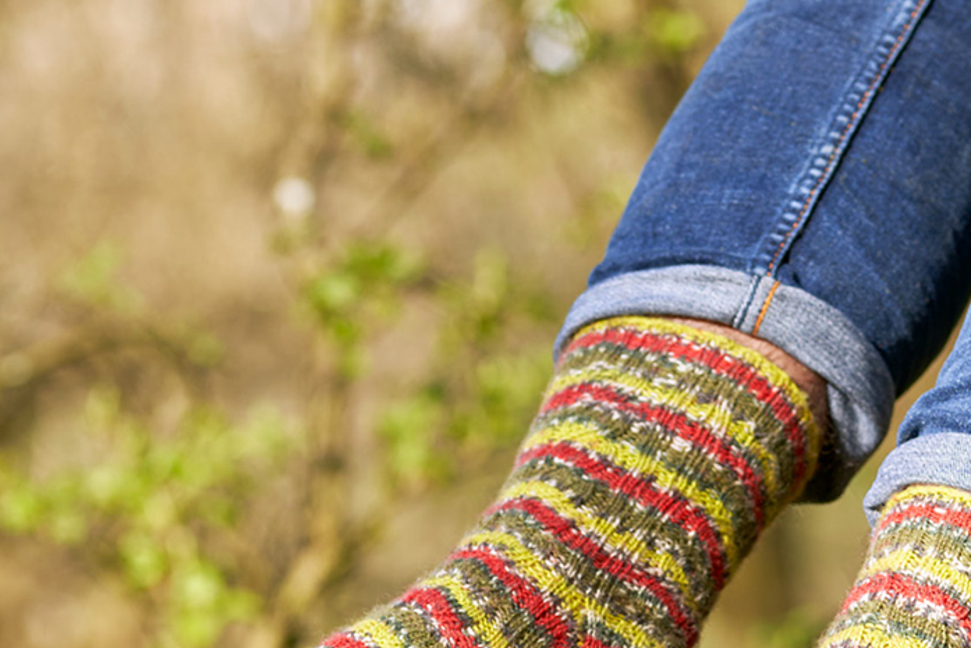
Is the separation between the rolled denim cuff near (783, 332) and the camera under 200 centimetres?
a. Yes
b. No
a. Yes
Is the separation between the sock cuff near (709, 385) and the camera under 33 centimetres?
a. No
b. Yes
a. No
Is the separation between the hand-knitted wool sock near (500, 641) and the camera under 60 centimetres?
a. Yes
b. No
b. No
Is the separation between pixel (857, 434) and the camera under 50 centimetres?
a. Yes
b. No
b. No
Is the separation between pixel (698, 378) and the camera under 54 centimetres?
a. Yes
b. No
b. No
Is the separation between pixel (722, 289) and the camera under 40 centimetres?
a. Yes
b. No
b. No
